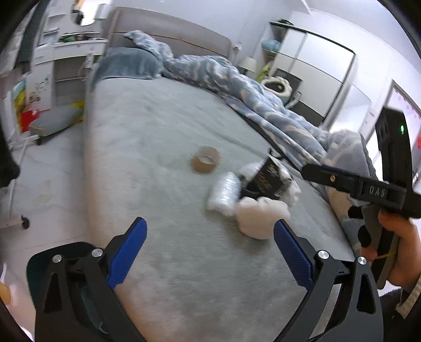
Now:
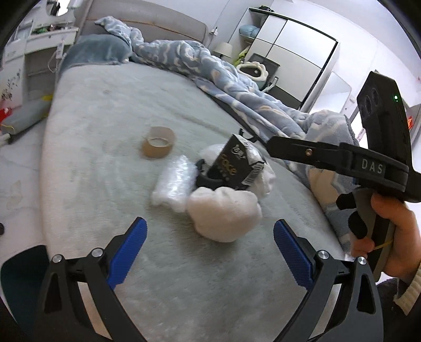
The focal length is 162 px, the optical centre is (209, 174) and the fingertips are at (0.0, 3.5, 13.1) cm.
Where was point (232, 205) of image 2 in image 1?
[271, 210]
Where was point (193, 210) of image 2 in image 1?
[240, 214]
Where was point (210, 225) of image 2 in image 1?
[252, 226]
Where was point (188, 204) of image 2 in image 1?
[237, 209]
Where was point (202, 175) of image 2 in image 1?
[243, 188]
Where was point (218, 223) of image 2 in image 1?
[259, 224]
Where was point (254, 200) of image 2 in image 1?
[285, 208]
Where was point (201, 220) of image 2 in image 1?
[245, 222]
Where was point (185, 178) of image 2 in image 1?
[234, 190]
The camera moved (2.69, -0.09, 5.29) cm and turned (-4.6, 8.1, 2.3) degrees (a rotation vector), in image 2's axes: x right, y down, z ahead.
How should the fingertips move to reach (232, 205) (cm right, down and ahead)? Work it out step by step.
Same point in image 1: (271, 210)
Lens distortion: too large to triangulate
Depth ≈ 12.4 cm
Right of the camera = (x - centre x) * depth / focal length = (232 - 209) * 12.4 / 162 = 1.8 cm
Down from the camera = (y - centre y) * depth / focal length = (205 - 174) * 12.4 / 162 = 2.4 cm
From the fingertips = (right, down, depth) - fingertips = (1.8, 2.4, 12.4) - (0.0, 3.5, 13.1) = (1.8, -1.1, -0.7) cm
Would closing now pinch that exact spot? maybe
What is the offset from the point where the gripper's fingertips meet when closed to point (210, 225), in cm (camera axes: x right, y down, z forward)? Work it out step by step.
Same point in image 1: (252, 226)
Lens distortion: too large to triangulate
Depth ≈ 13.4 cm
Right of the camera ≈ 0.1 cm
Down from the camera ≈ 4.4 cm
From the fingertips = (right, down, depth) - fingertips = (0.1, 4.4, 13.4) - (0.0, 3.5, 13.1) = (0.1, 0.9, 0.3) cm
Would closing now pinch that exact spot? yes
